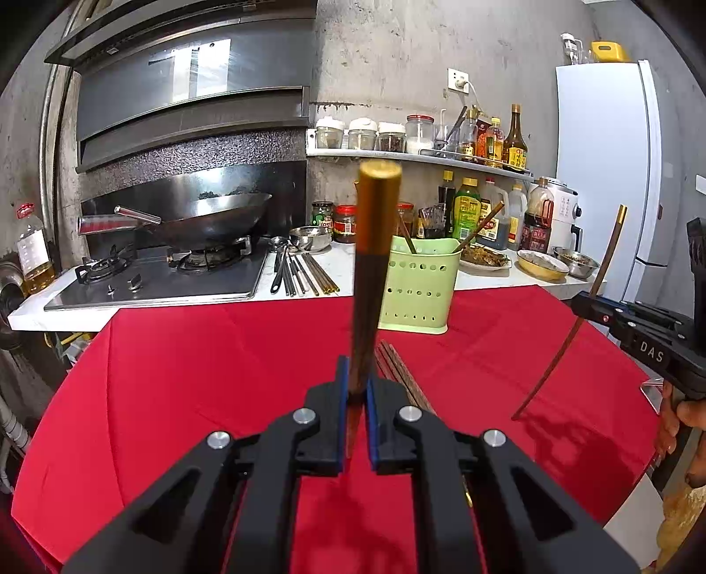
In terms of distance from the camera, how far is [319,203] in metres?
0.79

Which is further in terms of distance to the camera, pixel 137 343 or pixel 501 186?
pixel 501 186

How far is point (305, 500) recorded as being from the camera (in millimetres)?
179

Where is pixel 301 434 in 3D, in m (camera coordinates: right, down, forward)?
(-0.015, 0.040, 0.071)

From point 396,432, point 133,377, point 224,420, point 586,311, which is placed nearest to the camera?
point 396,432

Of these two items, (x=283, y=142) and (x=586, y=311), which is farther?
(x=283, y=142)

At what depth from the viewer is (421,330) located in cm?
40.8

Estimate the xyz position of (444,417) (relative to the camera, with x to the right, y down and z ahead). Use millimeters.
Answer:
(100, 130, 265)

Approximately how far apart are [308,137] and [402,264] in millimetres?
572

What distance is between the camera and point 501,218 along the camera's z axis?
83.8 cm

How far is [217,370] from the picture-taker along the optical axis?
0.31 m

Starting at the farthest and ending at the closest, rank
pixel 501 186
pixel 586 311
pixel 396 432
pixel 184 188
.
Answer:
pixel 501 186
pixel 184 188
pixel 586 311
pixel 396 432

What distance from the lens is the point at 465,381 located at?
1.029 ft

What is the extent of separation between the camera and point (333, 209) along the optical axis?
0.82 meters

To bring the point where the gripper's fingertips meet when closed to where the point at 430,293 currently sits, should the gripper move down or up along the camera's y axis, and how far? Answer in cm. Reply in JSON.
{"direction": "up", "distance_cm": 4.1}

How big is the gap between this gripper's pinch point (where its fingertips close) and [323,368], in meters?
0.21

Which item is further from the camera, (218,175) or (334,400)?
(218,175)

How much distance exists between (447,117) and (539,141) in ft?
1.58

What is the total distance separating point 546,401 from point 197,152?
3.405 ft

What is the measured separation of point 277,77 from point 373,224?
84.4 cm

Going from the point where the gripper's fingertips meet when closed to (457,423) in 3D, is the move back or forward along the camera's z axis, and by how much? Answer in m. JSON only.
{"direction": "forward", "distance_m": 0.125}

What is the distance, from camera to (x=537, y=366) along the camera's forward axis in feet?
1.08

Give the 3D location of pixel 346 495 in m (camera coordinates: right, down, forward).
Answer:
(-0.005, 0.167, 0.186)

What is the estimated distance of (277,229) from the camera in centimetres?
84.5

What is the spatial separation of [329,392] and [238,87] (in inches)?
34.04

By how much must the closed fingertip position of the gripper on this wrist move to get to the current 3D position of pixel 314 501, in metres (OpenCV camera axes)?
(-0.032, 0.135, 0.049)

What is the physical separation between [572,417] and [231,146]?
3.328ft
